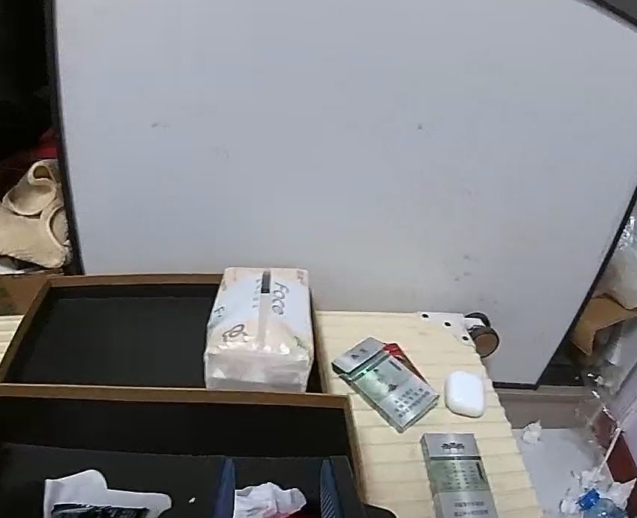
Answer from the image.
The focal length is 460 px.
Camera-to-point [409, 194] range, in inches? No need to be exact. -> That's 20 in.
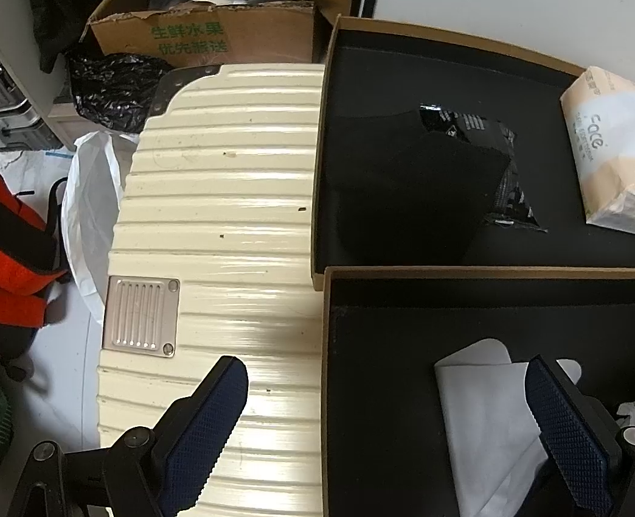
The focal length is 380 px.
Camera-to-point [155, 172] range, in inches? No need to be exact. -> That's 10 in.
